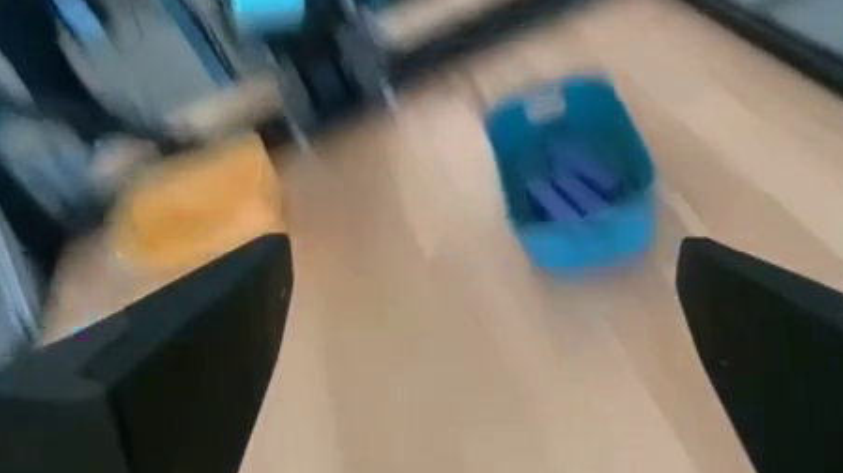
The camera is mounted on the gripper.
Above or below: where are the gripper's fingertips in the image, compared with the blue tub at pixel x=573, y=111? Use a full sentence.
In the image, the gripper's fingertips are below the blue tub at pixel x=573, y=111.
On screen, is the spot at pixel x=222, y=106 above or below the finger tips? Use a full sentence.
The spot at pixel x=222, y=106 appears above the finger tips in the 2D image.
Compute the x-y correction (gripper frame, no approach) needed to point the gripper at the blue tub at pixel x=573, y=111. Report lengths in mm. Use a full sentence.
The alignment correction needed for the blue tub at pixel x=573, y=111 in the gripper's frame is 105 mm to the right and 80 mm down.
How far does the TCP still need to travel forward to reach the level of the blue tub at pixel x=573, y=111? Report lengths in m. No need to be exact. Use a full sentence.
The forward distance from the fingertips along the tool axis to the blue tub at pixel x=573, y=111 is 0.39 m.
